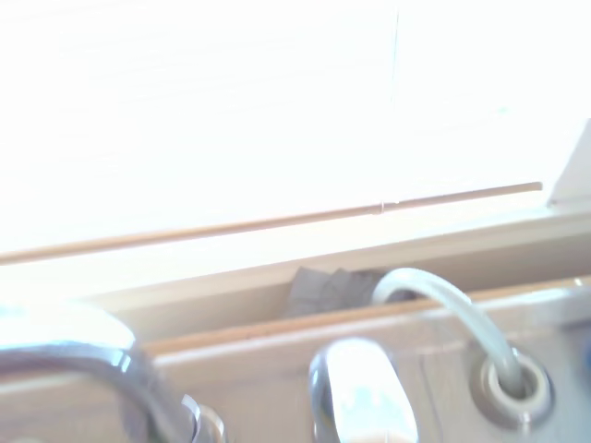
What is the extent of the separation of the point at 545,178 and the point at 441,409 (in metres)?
0.268

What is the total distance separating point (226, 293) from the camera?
0.542 m

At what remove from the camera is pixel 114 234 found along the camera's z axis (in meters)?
0.484

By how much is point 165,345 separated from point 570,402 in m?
0.267

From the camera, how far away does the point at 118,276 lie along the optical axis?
516 mm

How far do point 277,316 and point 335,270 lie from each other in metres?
0.080

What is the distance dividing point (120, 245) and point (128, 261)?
0.088 ft

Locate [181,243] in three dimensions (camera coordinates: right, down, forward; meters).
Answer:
(-0.111, 0.017, 0.502)

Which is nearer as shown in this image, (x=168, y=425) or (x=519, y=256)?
(x=168, y=425)

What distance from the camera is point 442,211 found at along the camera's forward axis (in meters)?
0.524

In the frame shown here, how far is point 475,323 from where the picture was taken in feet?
1.129

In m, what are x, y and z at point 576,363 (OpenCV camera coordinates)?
(0.174, 0.088, 0.356)

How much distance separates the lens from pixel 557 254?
560 mm

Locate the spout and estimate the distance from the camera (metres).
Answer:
[112,360], 0.222 metres

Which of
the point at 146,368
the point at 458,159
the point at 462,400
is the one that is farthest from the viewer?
the point at 458,159

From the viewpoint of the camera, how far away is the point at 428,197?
505 millimetres

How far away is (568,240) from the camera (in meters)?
0.552

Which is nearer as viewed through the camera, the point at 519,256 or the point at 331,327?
the point at 331,327

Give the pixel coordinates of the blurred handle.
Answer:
(361, 393)
